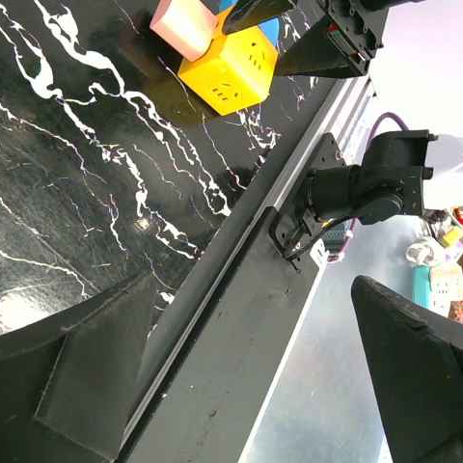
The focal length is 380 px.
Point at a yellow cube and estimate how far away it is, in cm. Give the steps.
Position in the image: (231, 77)
Endpoints: (206, 101), (261, 32)
Size in the image = sqrt((261 - 206)**2 + (101 - 32)**2) = 88 px
Actual size ~ 7.7 cm
Depth = focal length * actual size / size in the image = 380 * 7.7 / 88 = 33.2 cm
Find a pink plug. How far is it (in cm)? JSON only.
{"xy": [183, 23], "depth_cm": 29.0}
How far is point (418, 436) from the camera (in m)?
0.090
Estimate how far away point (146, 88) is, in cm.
30.6
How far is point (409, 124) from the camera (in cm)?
70.3
